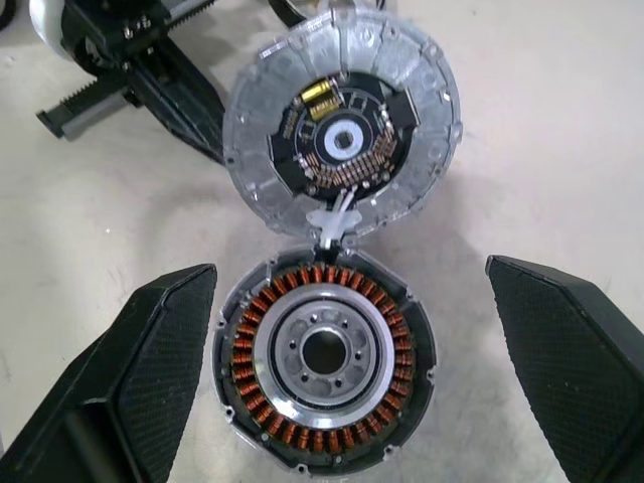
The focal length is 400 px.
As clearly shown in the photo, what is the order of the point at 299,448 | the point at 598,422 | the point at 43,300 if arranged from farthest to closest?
the point at 43,300
the point at 299,448
the point at 598,422

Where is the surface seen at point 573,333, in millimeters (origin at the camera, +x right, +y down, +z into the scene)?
(46, 16, 70)

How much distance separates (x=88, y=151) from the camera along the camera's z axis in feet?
0.715

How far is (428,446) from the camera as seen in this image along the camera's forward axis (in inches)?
6.91

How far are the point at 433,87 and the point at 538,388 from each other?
0.338ft

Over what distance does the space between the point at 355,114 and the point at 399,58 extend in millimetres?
24

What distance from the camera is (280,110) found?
0.142 m

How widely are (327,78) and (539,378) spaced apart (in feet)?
0.366

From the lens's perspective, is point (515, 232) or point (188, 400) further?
point (515, 232)

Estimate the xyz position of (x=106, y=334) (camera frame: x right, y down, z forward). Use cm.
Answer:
(-3.6, 1.6, 6.7)

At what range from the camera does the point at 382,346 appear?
0.153 meters

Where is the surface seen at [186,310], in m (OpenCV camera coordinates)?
(-0.027, 0.014, 0.084)

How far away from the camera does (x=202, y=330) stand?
0.312 ft

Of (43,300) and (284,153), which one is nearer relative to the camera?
(284,153)

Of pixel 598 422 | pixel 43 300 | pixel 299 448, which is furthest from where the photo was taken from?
pixel 43 300

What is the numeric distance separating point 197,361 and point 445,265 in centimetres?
15.2

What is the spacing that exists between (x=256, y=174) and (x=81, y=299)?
11.3 cm

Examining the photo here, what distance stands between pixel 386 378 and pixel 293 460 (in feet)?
0.147

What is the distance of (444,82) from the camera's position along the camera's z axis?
0.451ft

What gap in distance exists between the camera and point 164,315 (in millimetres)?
72

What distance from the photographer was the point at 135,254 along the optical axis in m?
0.201

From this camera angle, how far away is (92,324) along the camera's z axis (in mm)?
186
